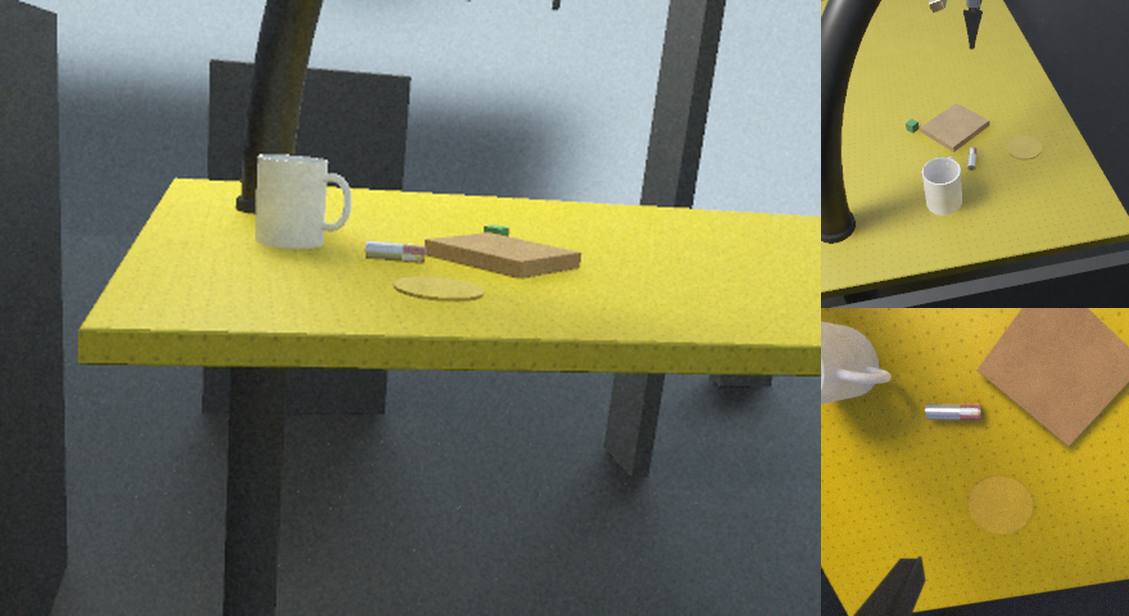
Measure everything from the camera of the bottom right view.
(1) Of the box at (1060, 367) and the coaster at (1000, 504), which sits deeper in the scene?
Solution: the coaster
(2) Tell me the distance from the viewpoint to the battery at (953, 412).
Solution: 371mm
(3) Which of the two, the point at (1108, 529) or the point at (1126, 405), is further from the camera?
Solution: the point at (1108, 529)
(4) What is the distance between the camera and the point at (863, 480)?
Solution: 452mm
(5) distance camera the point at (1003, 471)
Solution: 408mm
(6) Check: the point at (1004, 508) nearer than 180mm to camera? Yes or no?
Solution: no
